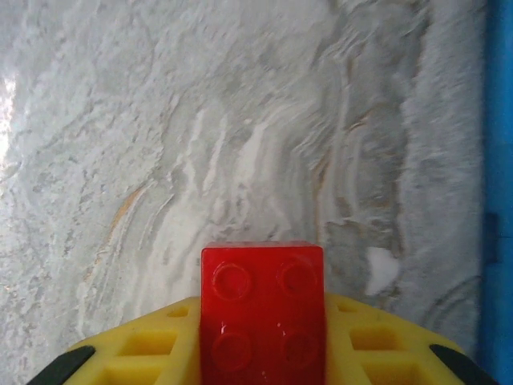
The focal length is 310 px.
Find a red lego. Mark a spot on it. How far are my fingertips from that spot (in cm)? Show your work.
Where the fingertips would meet: at (261, 311), depth: about 9.3 cm
Red lego: at (262, 328), depth: about 7.6 cm
Ahead = object depth - fingertip depth = 7.6 - 9.3 = -1.7 cm
Right of the fingertips: about 0.0 cm
Down from the fingertips: about -0.3 cm
Straight-line distance = sqrt(ahead^2 + right^2 + down^2) = sqrt((-1.7)^2 + 0.0^2 + (-0.3)^2) = 1.7 cm
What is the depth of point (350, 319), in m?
0.074
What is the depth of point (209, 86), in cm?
12.8
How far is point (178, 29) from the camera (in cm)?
12.7
